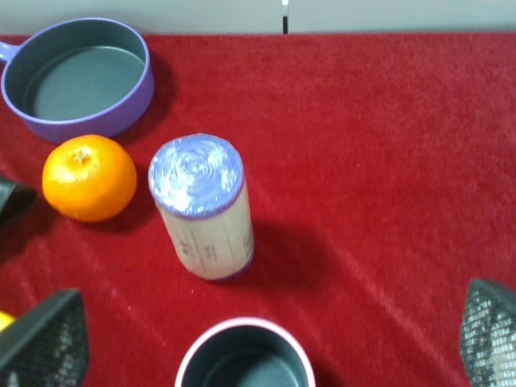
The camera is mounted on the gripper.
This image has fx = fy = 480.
**Question:** Someone behind the camera has a finger on the purple-lilac lid. Should I tell them to slide it left or right to reach the saucepan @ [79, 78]?
[A] left
[B] right
**Answer:** [A]

**Question:** Moving a pointer rightward across the image, is the purple-lilac lid reached after the saucepan?
[A] yes
[B] no
**Answer:** [A]

**Question:** Treating the image as a 2D array with row 0 at the bottom, is the purple-lilac lid in a higher-numbered row than the saucepan?
[A] no
[B] yes
**Answer:** [A]

